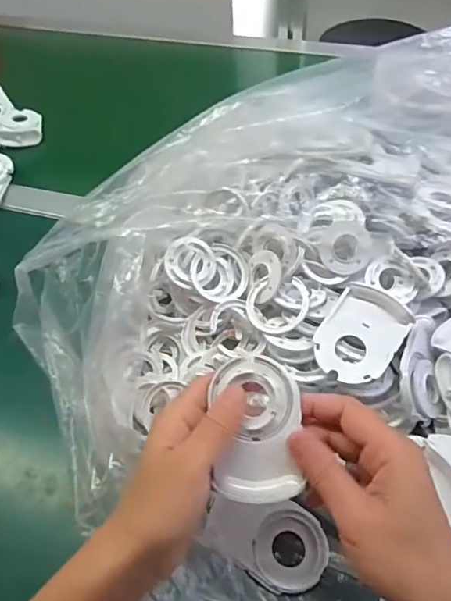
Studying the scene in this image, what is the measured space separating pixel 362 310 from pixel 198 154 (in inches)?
7.96

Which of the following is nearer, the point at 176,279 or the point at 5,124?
the point at 176,279

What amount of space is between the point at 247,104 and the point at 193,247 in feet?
0.478

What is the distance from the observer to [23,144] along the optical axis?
68.8 centimetres

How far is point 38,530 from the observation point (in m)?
0.380

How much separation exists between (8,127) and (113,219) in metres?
0.386

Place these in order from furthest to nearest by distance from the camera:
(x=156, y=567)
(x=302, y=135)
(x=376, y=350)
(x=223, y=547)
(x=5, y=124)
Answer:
(x=5, y=124)
(x=302, y=135)
(x=376, y=350)
(x=223, y=547)
(x=156, y=567)

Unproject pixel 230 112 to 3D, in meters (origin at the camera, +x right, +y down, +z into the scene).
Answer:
(0.004, -0.170, 0.464)

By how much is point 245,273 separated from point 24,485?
0.803ft

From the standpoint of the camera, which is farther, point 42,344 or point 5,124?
point 5,124

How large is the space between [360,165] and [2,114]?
1.728 feet

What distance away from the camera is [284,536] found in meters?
0.363

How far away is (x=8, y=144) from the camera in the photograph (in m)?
0.683

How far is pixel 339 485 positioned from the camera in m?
0.275

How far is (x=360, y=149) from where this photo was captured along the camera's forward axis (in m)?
0.484

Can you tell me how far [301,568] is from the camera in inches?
13.80

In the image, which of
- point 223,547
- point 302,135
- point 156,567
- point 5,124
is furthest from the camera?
point 5,124

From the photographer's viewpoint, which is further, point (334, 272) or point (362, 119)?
point (362, 119)

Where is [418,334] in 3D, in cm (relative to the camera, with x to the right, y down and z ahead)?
(15.5, 2.7, 41.2)

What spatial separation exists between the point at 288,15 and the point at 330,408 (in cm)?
72.6

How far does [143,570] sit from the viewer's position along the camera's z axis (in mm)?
273

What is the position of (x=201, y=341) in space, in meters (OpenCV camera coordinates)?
(-0.021, 0.036, 0.446)

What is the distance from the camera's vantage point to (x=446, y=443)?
38.5 centimetres
